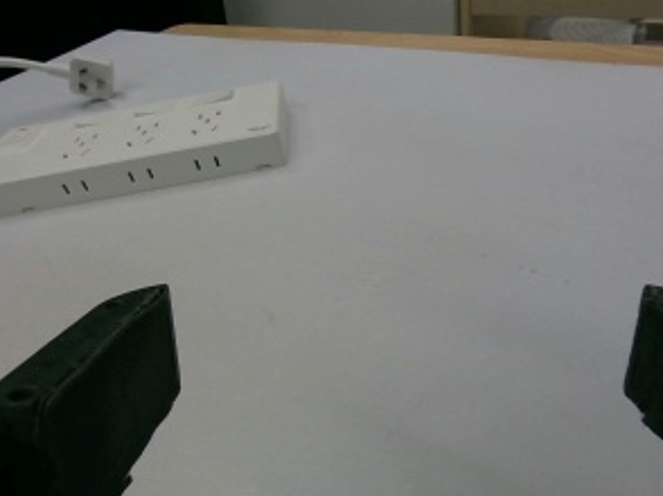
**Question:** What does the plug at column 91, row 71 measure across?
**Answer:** 34 mm wide.

